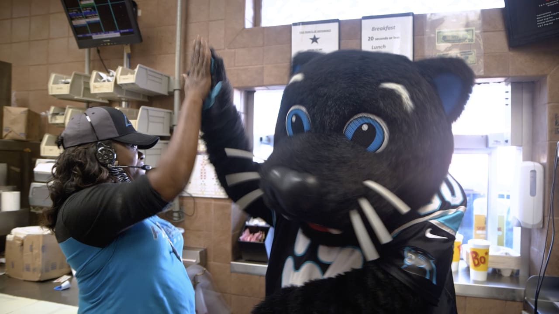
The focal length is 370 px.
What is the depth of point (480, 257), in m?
2.19
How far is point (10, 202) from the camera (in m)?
2.80
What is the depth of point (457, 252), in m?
2.34
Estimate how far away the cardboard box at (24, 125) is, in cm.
299.4
